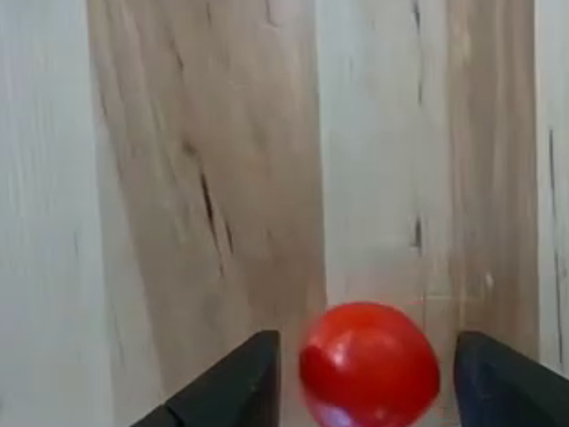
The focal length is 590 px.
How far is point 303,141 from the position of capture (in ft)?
0.388

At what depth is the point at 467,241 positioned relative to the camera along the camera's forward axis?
11.8 cm

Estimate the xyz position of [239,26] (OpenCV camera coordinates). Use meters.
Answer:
(-0.008, -0.036, 0.119)

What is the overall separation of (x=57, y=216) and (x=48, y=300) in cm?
1.7

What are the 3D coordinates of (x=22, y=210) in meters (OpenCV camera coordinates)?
(-0.051, 0.000, 0.119)

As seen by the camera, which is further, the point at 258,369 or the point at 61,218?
the point at 61,218

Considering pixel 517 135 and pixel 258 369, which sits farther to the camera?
pixel 517 135

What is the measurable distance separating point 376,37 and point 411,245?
0.137 feet

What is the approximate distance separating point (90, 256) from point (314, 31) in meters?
0.062

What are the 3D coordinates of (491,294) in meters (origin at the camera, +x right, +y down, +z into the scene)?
(0.043, 0.017, 0.118)

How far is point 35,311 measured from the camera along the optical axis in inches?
4.67

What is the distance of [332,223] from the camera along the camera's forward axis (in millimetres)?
118

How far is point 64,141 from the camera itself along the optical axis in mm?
119

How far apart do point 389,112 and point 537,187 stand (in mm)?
34

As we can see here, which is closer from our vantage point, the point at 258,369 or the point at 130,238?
the point at 258,369

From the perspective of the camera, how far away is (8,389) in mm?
118

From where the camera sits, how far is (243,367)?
8.7 centimetres

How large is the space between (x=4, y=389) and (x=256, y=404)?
0.216 feet

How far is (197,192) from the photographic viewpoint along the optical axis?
11.8cm

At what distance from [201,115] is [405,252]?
49 mm

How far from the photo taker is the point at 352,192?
0.388ft
